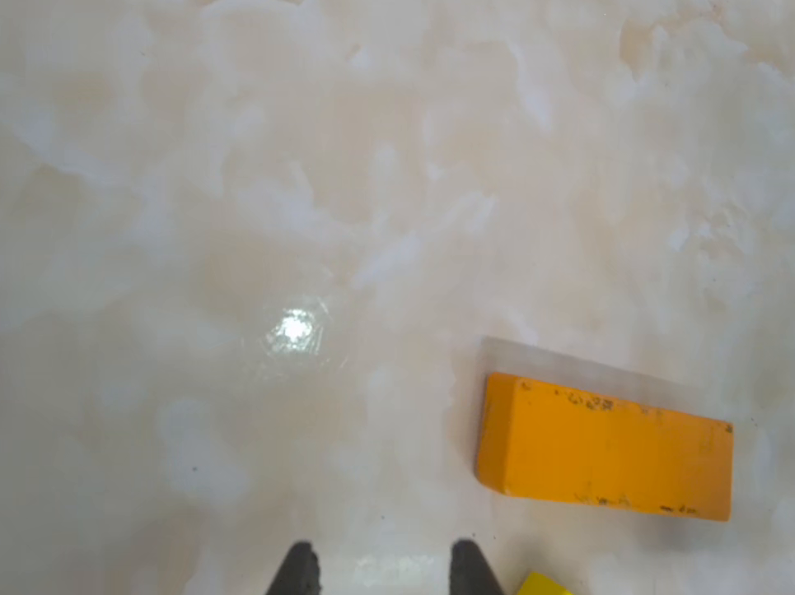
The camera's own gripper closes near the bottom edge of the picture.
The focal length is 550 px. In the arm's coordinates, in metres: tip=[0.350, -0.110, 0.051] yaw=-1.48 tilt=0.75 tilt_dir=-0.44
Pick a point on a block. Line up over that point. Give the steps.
Block: at (568, 444)
Spot straight below the gripper: (316, 516)
Error right in the image ≈ 0.064 m
Error up in the image ≈ 0.013 m
Image right, in the arm's axes = (cos(yaw), sin(yaw)) = (cos(-1.48), sin(-1.48)) = (0.091, -0.996)
Image up, in the arm's axes = (-sin(yaw), cos(yaw)) = (0.996, 0.091)
Move = error right × image right + error up × image up = 0.064 × (0.091, -0.996) + 0.013 × (0.996, 0.091) = (0.019, -0.063) m
Target = tip + move = (0.350, -0.110) + (0.019, -0.063) = (0.369, -0.173) m
Length of the move = √(0.019² + (-0.063)²) = 0.066 m
Lined up before the move (within 0.02 m)? 0.066 ≥ 0.02, so no
